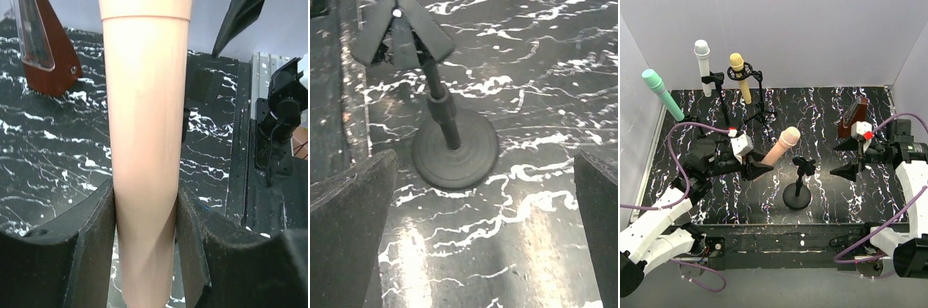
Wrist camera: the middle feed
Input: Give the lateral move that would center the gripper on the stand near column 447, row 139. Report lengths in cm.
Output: left 4.3 centimetres
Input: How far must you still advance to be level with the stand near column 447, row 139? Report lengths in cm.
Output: roughly 13.2 centimetres
